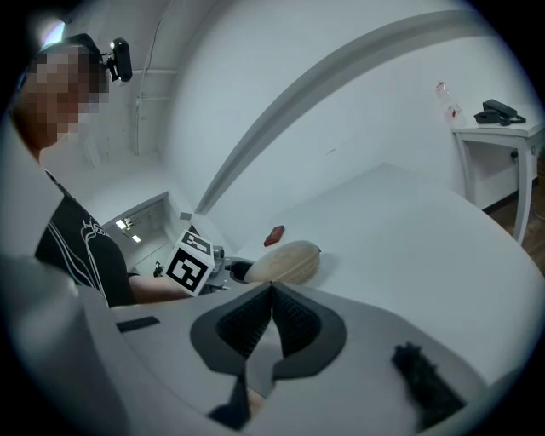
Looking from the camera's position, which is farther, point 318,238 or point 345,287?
point 318,238

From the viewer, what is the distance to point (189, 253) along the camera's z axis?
0.163 metres

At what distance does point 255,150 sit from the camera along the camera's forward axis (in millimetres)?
1072

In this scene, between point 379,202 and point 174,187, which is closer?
point 379,202

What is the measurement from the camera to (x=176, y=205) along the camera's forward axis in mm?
1878

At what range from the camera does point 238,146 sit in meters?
1.018

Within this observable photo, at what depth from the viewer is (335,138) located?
2.426 feet

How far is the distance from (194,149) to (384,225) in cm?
175.2

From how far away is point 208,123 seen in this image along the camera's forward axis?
1.004 meters

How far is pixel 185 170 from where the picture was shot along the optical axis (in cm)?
155.5

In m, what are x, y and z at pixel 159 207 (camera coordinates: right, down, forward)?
(-3.383, -0.279, 3.103)

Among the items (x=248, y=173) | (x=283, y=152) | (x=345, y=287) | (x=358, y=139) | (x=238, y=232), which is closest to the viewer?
(x=345, y=287)

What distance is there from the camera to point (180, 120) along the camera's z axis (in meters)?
1.165

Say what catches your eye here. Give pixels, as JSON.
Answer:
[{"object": "case", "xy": [283, 261]}]

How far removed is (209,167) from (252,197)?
22.81 inches

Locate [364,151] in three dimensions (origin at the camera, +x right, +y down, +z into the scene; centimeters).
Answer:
(58.8, -42.6, 68.2)

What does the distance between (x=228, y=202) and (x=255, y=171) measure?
2.063 feet

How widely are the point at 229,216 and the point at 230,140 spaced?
1037 mm
